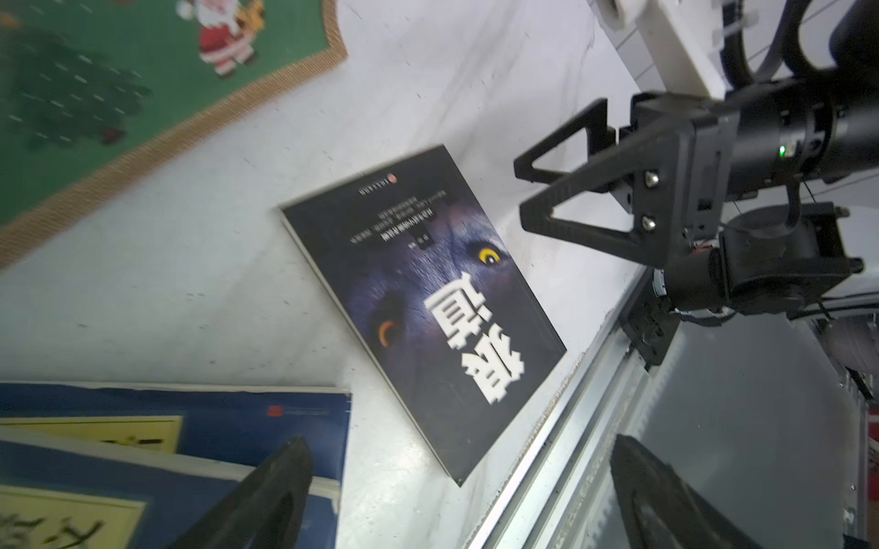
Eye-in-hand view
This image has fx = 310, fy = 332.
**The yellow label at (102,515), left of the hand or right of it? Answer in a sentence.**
Pretty sure it's left.

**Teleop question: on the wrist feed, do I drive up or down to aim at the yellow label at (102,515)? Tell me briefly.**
Needs to go down.

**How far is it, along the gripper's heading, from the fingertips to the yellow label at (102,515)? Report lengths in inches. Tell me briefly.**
The yellow label at (102,515): 0.3 inches.

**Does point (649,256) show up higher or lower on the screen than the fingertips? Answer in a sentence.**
In the photo, point (649,256) appears higher than the fingertips.

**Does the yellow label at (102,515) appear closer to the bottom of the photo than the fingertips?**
Yes.

